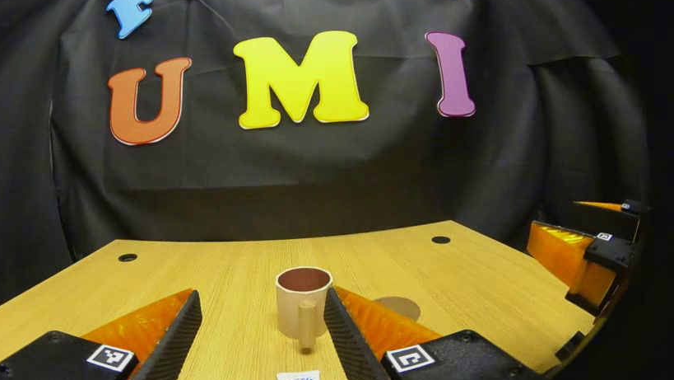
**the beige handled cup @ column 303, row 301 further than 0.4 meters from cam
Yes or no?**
No.

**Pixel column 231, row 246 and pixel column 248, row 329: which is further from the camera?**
It's pixel column 231, row 246.

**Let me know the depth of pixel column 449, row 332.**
The depth is 0.291 meters.

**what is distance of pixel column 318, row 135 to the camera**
0.659 meters from the camera.

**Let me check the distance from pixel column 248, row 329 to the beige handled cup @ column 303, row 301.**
About 0.114 meters, straight-line.

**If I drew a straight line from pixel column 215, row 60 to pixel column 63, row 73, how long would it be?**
They're about 0.569 meters apart.

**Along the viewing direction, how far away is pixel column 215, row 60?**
Depth: 0.593 meters.

